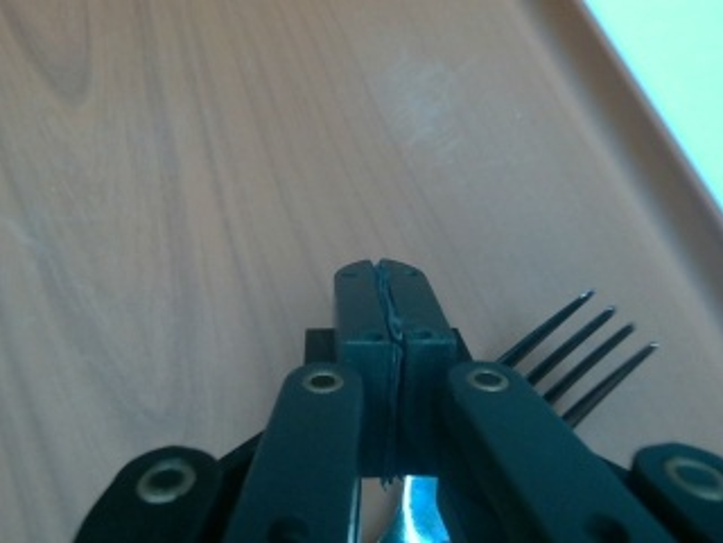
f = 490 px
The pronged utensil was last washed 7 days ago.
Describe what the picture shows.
A dark gripper with its jaws closed is above a brown wood-grain surface, with a metal fork lying partly hidden beneath it.

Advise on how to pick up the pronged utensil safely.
Grip it by the handle and keep the sharp tips pointed away from people.

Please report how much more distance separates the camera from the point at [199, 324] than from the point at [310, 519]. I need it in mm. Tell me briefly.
About 77 millimeters further away.

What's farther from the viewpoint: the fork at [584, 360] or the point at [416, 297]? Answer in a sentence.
The fork at [584, 360] is the farther one.

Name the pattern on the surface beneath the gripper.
wood grain

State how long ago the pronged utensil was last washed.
7 days ago

